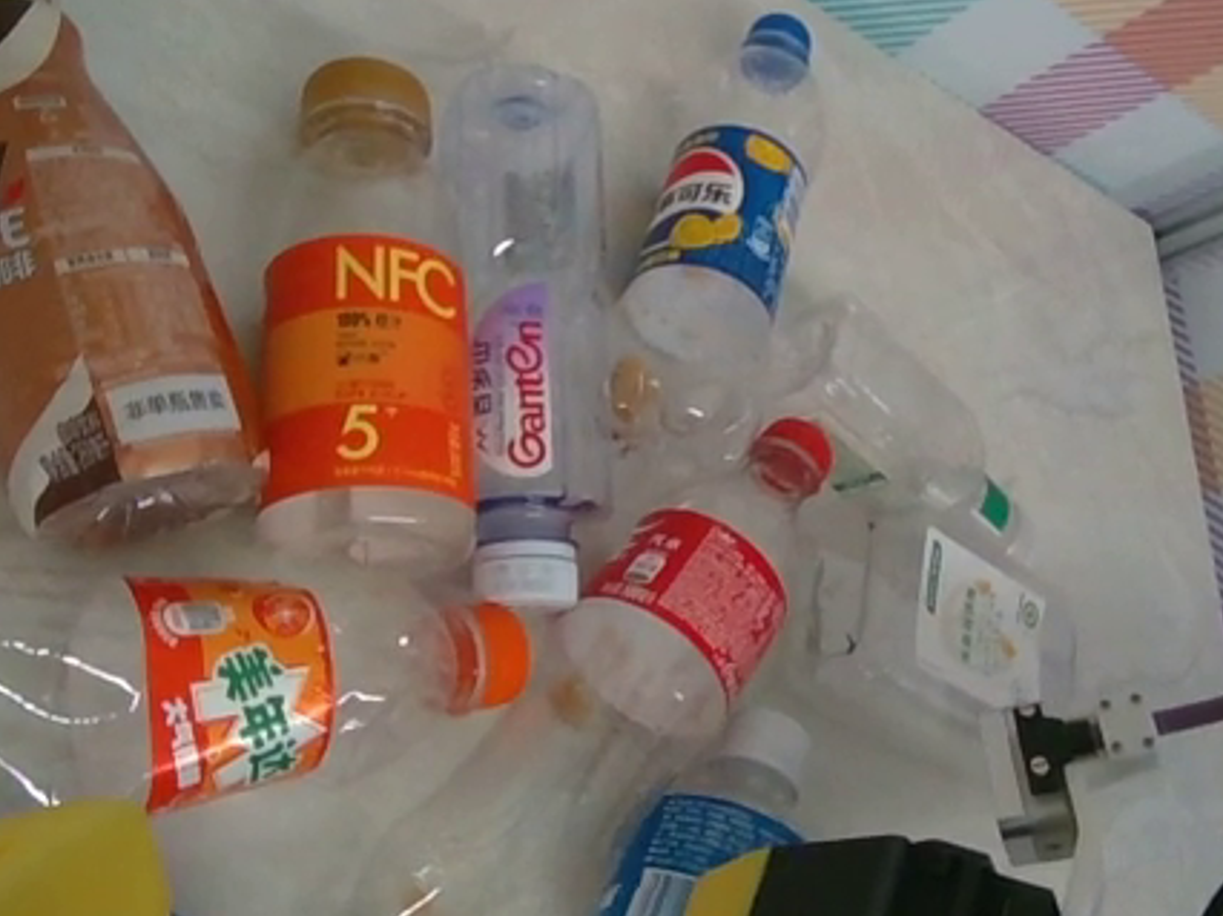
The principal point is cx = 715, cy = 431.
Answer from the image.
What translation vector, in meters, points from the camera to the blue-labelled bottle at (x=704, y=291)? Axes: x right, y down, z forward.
(-0.004, -0.050, 0.408)
